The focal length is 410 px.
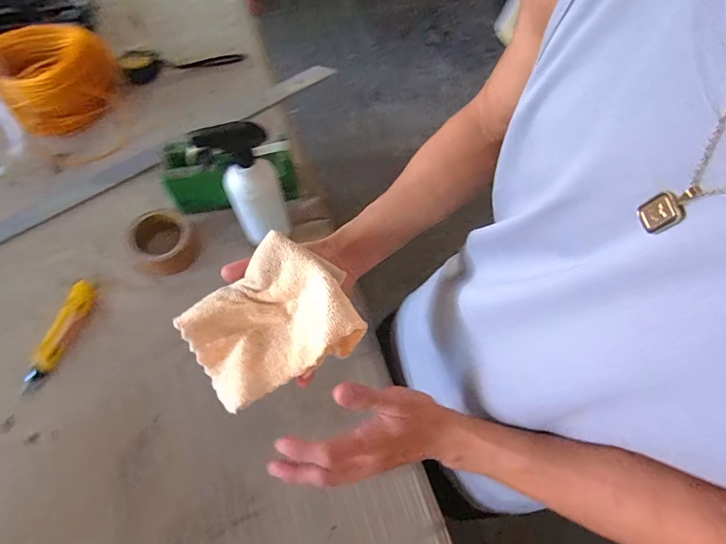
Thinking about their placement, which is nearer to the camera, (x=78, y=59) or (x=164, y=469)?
(x=164, y=469)

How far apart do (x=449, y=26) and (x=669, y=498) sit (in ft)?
3.50

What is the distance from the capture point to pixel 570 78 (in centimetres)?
20.4

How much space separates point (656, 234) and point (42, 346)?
72.8cm

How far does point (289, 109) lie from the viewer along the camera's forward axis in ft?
2.73

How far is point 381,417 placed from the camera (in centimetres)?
34.5

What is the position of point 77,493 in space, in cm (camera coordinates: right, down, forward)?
(-36.0, 27.9, 51.6)

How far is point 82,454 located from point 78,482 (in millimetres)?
32

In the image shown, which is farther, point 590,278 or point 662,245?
point 590,278

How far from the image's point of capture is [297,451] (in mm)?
320

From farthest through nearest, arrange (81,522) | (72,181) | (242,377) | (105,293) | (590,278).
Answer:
(72,181), (105,293), (81,522), (242,377), (590,278)

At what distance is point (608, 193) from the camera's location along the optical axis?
0.655ft

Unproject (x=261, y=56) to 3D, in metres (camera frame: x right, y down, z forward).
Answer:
(-0.220, -0.466, 0.878)

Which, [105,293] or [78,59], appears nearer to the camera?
[105,293]

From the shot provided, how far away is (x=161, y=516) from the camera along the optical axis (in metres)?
0.51

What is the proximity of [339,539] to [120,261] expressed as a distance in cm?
53.0

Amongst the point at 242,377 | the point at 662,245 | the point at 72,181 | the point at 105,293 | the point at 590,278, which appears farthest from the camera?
the point at 72,181

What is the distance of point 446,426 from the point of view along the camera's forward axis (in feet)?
1.15

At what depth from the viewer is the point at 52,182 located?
0.72 metres

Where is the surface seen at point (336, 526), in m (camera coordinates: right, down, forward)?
(-0.034, 0.322, 0.515)

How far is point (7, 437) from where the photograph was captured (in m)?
0.54

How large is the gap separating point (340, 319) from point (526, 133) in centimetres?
19.7

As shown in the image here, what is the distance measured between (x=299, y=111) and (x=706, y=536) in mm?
861
